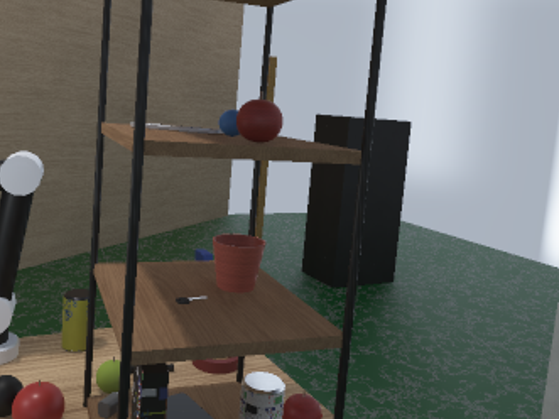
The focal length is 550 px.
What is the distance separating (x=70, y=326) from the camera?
1.169 m

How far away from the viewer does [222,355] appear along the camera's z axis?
0.691m

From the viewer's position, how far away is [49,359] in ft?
3.751

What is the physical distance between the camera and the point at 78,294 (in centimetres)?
118.0

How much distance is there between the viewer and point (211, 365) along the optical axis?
45.88 inches

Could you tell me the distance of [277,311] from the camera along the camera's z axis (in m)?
0.819

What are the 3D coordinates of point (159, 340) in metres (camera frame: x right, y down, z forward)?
(-0.147, 0.159, 0.679)

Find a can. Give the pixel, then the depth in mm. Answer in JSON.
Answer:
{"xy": [75, 320], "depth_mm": 1166}

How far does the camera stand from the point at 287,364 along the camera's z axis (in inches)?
103.62

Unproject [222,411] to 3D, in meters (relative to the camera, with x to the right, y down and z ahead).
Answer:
(-0.103, 0.354, 1.003)

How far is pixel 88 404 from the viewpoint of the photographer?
96.8 centimetres
